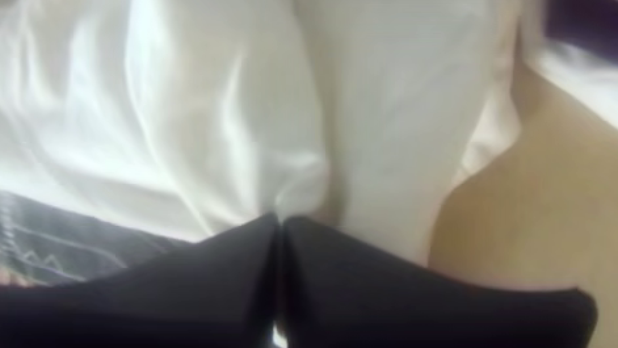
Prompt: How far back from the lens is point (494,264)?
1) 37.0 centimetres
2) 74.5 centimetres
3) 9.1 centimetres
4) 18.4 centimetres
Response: 4

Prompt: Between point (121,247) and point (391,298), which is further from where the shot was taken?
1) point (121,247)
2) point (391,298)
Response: 1

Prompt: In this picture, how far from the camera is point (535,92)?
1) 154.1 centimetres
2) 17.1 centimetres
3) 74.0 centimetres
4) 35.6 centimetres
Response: 2

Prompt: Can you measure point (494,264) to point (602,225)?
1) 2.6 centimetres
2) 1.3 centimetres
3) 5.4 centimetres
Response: 3

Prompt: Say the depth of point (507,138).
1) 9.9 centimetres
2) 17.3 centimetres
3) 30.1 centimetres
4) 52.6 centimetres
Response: 2

